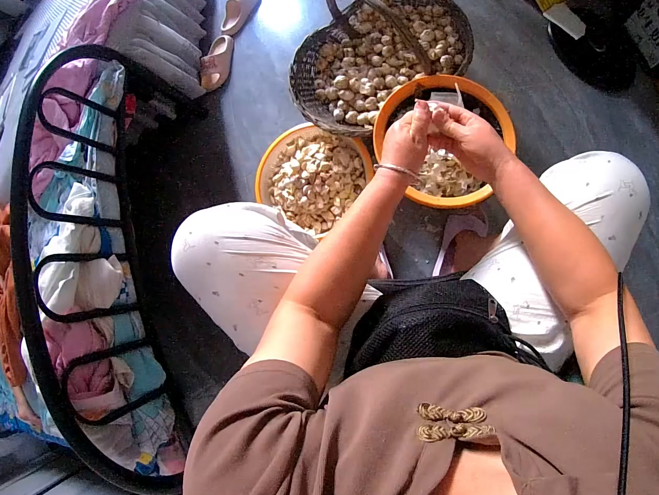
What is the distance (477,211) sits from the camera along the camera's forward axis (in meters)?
0.782

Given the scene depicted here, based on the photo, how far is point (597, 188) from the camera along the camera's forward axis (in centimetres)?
30.2

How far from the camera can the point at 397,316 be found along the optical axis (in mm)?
362

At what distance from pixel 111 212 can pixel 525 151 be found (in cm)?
101.7

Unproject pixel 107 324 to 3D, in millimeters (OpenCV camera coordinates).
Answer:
(-402, 125, 463)

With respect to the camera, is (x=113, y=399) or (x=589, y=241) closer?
(x=589, y=241)

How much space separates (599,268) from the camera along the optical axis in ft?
0.879

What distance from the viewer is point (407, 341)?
346mm

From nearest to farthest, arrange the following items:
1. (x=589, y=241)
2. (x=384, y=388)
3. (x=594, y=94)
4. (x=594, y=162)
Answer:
(x=384, y=388), (x=589, y=241), (x=594, y=162), (x=594, y=94)

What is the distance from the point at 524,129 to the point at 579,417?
84.2 centimetres

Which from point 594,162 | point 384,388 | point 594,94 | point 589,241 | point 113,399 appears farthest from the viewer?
point 594,94

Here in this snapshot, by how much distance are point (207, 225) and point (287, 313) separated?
167 mm

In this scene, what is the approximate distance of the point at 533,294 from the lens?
37.0cm

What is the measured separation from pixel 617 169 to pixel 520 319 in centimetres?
25.0

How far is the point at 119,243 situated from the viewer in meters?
0.537

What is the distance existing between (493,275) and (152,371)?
1.992ft

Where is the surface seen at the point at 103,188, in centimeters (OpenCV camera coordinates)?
(-46.7, -12.2, 53.3)

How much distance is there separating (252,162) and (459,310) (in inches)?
31.55

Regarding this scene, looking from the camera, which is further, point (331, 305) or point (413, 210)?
point (413, 210)

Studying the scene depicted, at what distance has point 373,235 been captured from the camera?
0.406m

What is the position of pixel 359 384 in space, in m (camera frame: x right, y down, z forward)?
(0.023, 0.117, 0.260)

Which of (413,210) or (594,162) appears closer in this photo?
(594,162)

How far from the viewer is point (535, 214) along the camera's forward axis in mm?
314
